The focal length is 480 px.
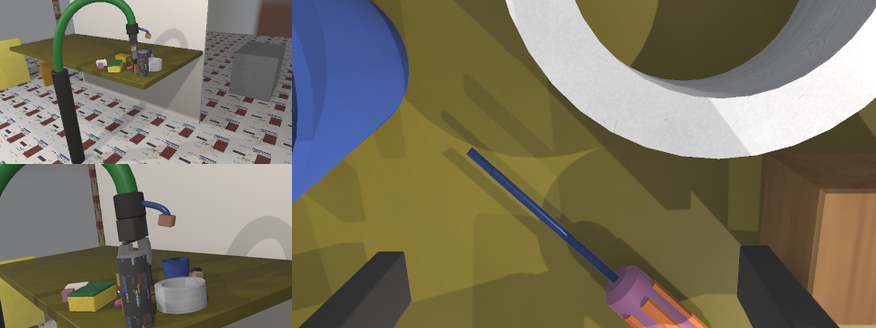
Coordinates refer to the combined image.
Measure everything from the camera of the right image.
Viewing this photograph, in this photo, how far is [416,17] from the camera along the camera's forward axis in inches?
6.21

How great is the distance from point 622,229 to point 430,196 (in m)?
0.070

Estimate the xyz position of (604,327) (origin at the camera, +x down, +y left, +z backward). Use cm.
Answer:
(6.3, -0.8, -18.6)

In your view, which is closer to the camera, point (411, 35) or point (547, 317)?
point (411, 35)

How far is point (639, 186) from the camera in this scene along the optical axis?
6.76 inches

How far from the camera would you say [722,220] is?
0.174 metres

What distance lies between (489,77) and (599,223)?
0.064 m

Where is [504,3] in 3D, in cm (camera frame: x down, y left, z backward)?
(-5.2, 2.6, -15.6)

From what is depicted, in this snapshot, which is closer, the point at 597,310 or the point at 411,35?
the point at 411,35

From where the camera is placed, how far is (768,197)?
0.167 m

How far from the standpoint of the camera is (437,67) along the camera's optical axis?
0.531 ft

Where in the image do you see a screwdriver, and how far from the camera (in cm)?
(622, 284), 16.5 cm

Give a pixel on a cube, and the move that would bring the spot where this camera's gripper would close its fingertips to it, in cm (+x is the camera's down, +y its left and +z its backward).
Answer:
(826,229), offset (-1.8, -7.0, 2.7)

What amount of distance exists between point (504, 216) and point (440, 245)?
0.087ft

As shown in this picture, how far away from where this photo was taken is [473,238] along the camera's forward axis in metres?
0.177

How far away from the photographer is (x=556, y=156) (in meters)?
0.169

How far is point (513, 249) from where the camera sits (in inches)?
7.02
